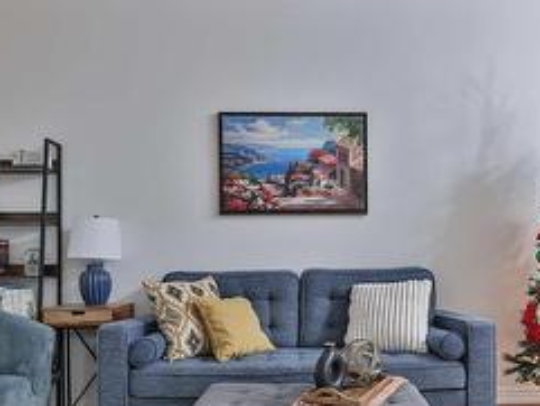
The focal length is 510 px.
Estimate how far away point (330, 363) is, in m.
1.93
